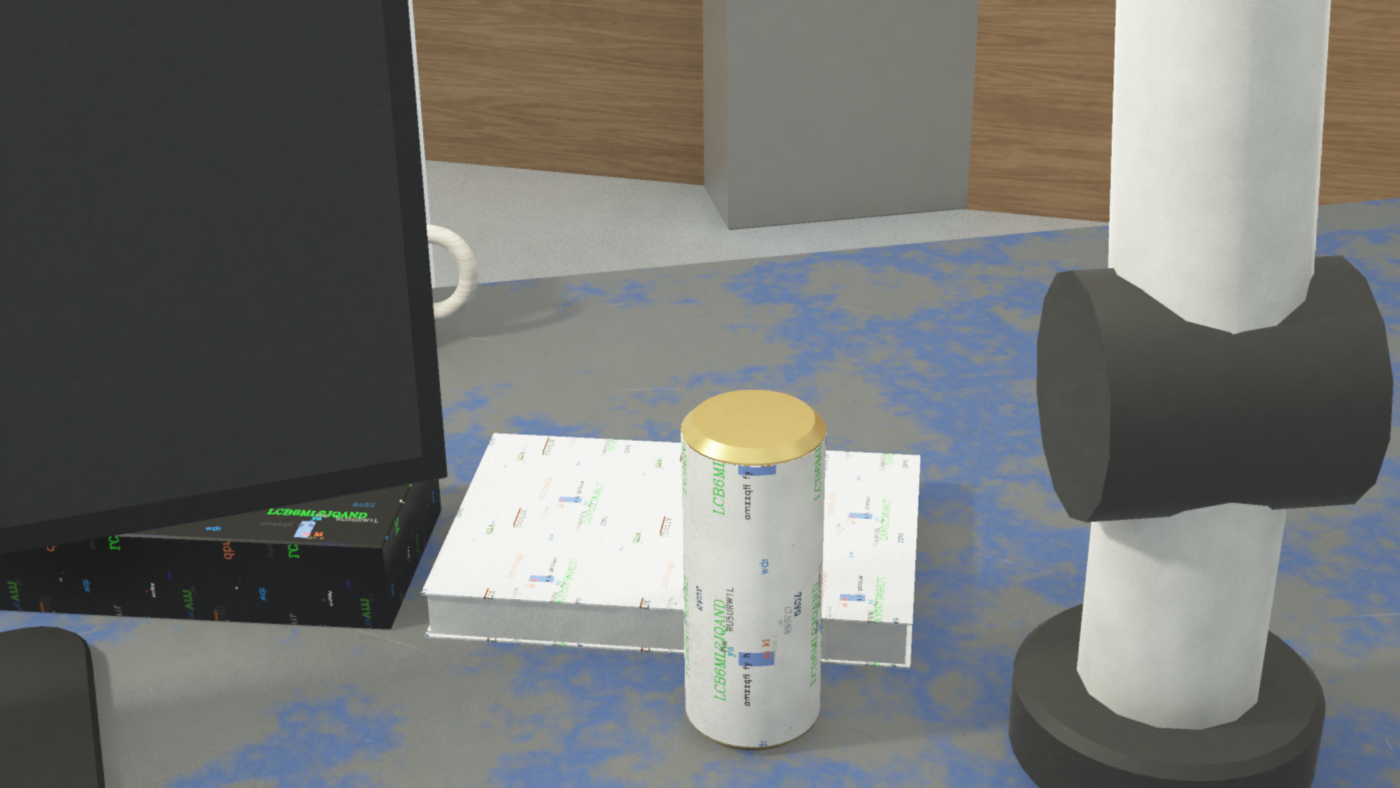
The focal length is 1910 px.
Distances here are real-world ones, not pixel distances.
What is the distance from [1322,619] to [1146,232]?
0.872ft

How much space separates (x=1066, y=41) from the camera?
127.87 inches

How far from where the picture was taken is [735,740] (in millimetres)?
732

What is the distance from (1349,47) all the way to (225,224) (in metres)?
2.80

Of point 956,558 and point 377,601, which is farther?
point 956,558

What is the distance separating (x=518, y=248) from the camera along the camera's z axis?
329.8cm

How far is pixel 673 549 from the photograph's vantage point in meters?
0.82

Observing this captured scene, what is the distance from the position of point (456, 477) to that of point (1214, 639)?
15.58 inches

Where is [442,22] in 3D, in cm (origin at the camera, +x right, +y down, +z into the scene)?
(-47.8, -69.0, 354.3)

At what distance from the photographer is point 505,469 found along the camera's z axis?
88.8 centimetres

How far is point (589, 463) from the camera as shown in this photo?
892mm

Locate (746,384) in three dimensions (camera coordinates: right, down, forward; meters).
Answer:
(0.025, -0.005, 1.011)

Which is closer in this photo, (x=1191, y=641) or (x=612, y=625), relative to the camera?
(x=1191, y=641)

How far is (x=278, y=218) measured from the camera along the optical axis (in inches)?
26.18

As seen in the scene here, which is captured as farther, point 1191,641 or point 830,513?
point 830,513

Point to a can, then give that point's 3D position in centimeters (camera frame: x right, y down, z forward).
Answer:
(753, 567), at (1.9, 6.3, 69.4)

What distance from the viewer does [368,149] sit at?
2.181 feet
